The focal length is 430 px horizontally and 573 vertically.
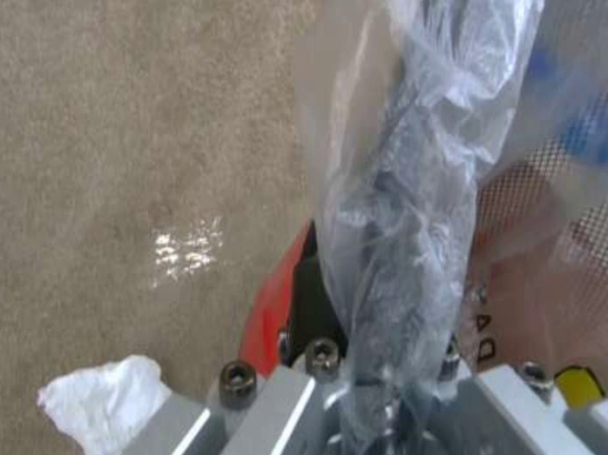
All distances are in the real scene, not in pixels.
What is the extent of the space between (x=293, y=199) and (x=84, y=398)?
254 mm

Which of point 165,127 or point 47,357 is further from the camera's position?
point 165,127

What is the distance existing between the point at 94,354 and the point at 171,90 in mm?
225

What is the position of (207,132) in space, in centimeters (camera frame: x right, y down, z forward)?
(-10.7, -7.9, 48.0)

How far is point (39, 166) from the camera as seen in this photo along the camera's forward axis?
0.419 meters

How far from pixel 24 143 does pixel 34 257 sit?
8.9 cm

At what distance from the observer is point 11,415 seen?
36.1 cm

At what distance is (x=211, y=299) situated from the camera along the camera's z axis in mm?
434

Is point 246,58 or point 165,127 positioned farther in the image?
point 246,58

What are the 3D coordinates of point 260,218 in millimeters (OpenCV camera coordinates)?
(-47, -7, 472)

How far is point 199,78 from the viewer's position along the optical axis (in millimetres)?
494

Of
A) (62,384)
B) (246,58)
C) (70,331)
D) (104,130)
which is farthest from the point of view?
(246,58)

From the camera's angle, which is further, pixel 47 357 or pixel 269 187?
pixel 269 187

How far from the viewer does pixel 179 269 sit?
432 millimetres

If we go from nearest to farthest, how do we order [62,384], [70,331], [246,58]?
[62,384], [70,331], [246,58]

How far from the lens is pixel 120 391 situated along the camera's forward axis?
0.363 m

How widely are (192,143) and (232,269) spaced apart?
11.4cm

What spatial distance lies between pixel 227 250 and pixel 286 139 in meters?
0.126

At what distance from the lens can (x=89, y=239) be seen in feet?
1.363

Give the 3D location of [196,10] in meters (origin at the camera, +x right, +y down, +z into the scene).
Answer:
(-0.128, -0.194, 0.517)

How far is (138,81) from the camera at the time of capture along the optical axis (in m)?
0.472

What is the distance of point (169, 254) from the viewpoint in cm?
43.3

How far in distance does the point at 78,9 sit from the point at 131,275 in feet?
0.766
